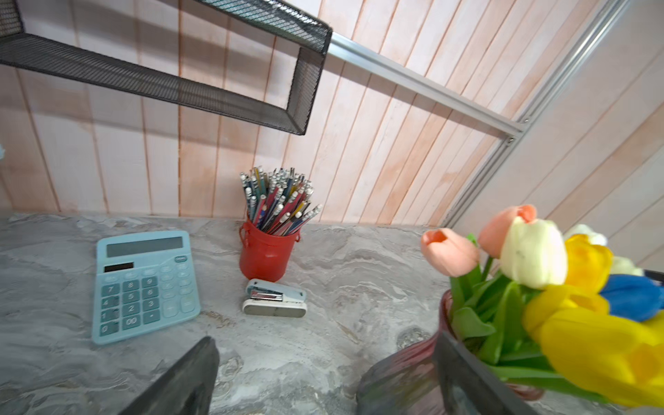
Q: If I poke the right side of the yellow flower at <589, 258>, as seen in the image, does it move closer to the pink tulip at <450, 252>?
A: Yes
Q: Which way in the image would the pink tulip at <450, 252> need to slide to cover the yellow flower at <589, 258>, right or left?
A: Right
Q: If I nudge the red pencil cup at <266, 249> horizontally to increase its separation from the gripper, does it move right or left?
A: Left
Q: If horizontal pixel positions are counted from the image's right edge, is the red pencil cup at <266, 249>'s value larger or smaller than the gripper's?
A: Larger
